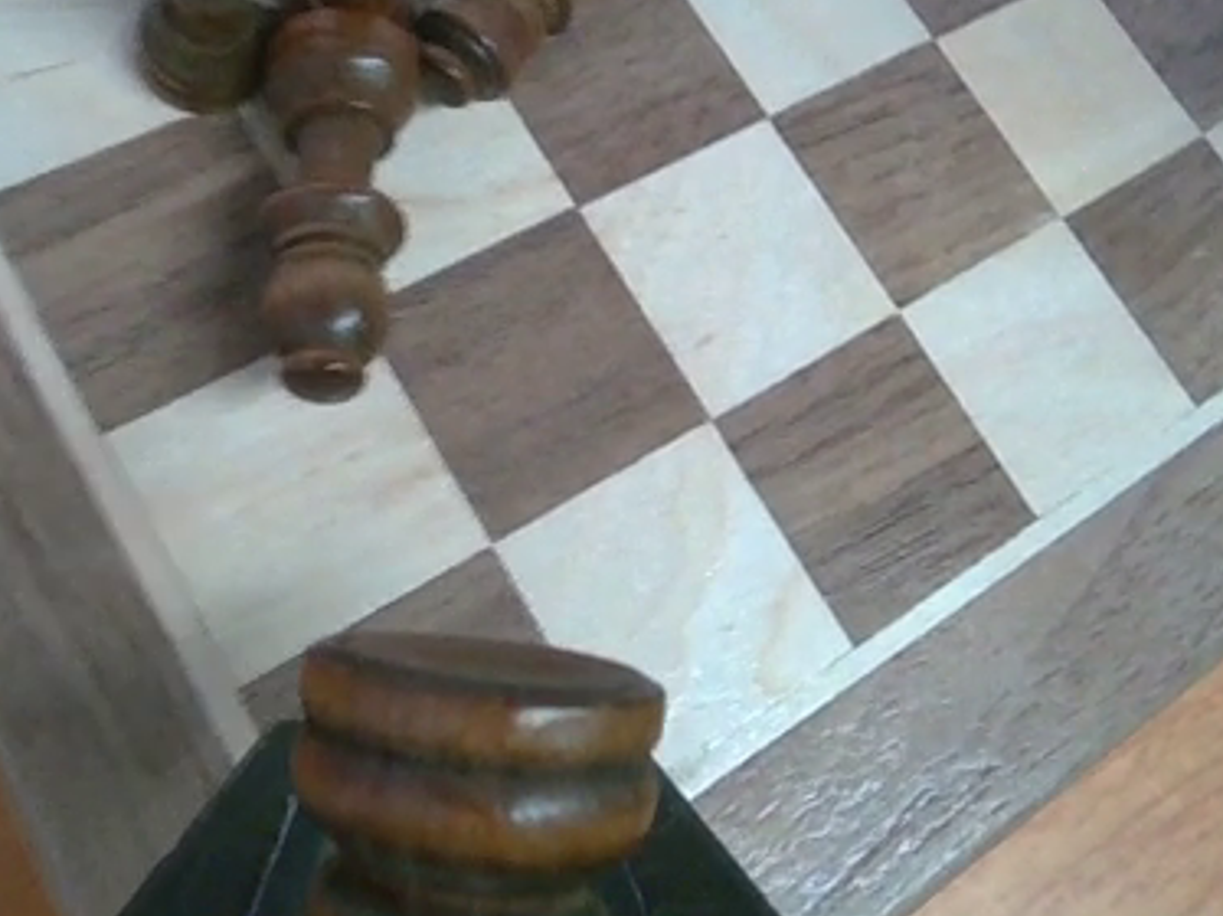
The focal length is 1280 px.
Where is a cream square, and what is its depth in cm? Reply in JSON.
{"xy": [662, 574], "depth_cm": 14.0}
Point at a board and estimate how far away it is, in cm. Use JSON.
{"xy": [881, 371], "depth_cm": 15.5}
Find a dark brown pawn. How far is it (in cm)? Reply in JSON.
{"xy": [479, 773], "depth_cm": 6.7}
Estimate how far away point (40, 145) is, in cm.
14.2
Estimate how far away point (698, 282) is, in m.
0.154
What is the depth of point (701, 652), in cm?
13.8
